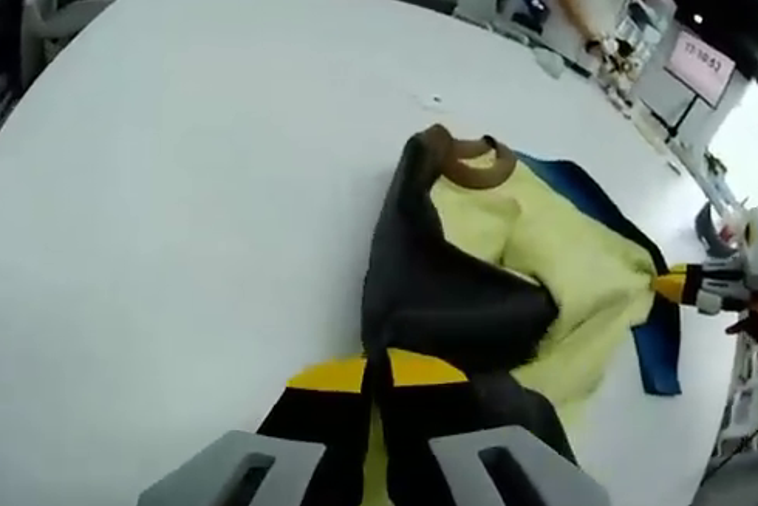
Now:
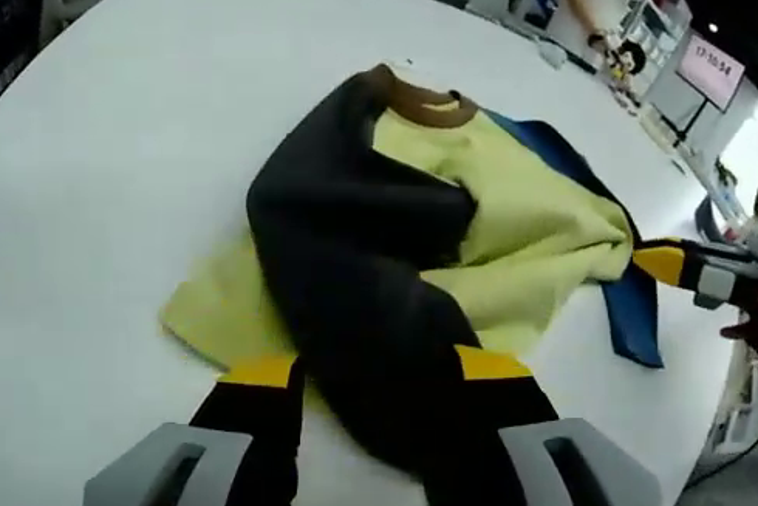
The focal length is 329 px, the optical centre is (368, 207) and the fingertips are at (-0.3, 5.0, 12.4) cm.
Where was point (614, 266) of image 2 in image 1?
[642, 309]
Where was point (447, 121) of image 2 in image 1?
[492, 179]
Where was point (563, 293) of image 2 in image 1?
[606, 355]
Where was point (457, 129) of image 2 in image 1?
[501, 187]
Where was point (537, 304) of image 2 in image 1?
[589, 375]
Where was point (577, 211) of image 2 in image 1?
[613, 261]
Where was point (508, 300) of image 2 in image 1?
[570, 378]
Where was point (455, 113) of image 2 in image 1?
[497, 168]
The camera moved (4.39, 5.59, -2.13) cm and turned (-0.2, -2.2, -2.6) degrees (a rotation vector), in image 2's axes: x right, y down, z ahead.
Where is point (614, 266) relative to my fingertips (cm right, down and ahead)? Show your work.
Match in image 1: (642, 309)
Lens distortion: too large to triangulate
Estimated depth ≈ 21.9 cm
Right of the camera ≈ 21.0 cm
Down from the camera ≈ 5.0 cm
Offset = (right, down, depth) - fingertips = (21.0, 5.0, 21.9) - (-0.3, 5.0, 12.4) = (21.3, 0.0, 9.5) cm
Between the fingers? no
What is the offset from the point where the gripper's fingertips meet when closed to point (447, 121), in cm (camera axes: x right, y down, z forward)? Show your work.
Match in image 1: (492, 179)
Lens distortion: small
Corrected for the turn = (492, 179) rotated by (0.2, 2.2, 2.6) degrees = (508, 183)
Disparity in y = 183 - 121 = 62 px
Pixels from centre = 183 - 207 = -24 px
Depth = (focal length * move down - pixels from centre * move ahead) / disparity = (329 * 5.59 - (-24) * (-2.13)) / 62 = (1839.11 - 51.12) / 62 = 1787.99 / 62 = 28.8 cm
Right of the camera ≈ 7.3 cm
Down from the camera ≈ -7.9 cm
Offset = (right, down, depth) - fingertips = (7.3, -7.9, 28.8) - (-0.3, 5.0, 12.4) = (7.6, -12.9, 16.4) cm
Between the fingers? no
